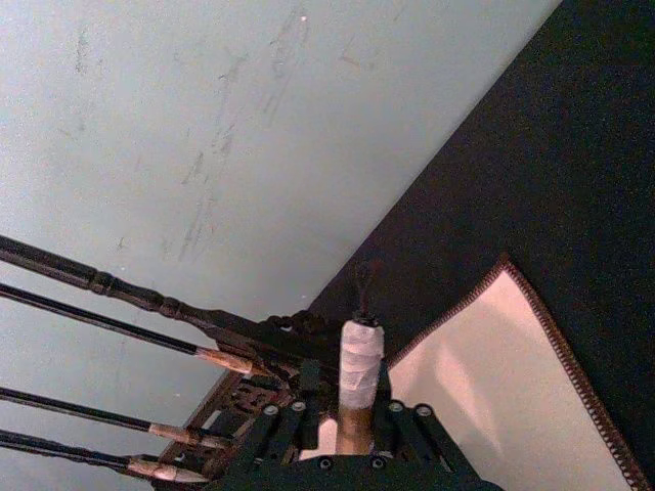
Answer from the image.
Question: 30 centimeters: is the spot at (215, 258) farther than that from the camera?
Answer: Yes.

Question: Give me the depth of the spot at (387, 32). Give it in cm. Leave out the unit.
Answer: 29.8

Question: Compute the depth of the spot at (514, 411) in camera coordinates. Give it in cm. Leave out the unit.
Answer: 19.7

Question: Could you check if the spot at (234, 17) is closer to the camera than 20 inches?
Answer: Yes.

